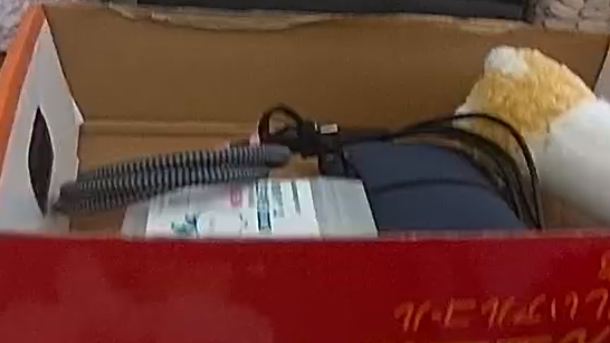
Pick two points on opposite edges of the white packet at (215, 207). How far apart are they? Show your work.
Actual size: about 8.2 cm
Opposite edges: (130, 207), (370, 207)
Apparent size = 370 - 130 = 240 px
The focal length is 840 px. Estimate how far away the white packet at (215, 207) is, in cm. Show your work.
Distance from the camera = focal length * actual size / apparent size = 840 * 8.2 / 240 = 28.7 cm
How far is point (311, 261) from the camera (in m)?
0.213
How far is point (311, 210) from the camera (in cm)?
27.8
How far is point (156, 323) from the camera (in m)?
0.219
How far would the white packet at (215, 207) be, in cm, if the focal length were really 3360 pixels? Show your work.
Distance from the camera = focal length * actual size / apparent size = 3360 * 8.2 / 240 = 114.8 cm
